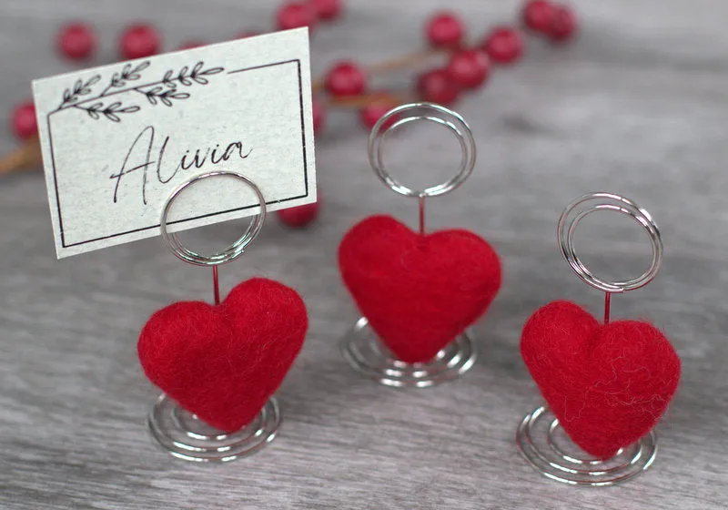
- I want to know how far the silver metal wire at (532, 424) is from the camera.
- 46.0 cm.
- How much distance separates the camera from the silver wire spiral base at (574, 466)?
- 44.1 cm.
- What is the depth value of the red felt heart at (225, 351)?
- 42.9 cm.
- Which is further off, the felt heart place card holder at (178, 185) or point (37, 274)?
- Point (37, 274).
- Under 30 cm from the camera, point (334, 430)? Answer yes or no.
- No.
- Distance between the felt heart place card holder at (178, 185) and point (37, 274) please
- 13.7 cm.
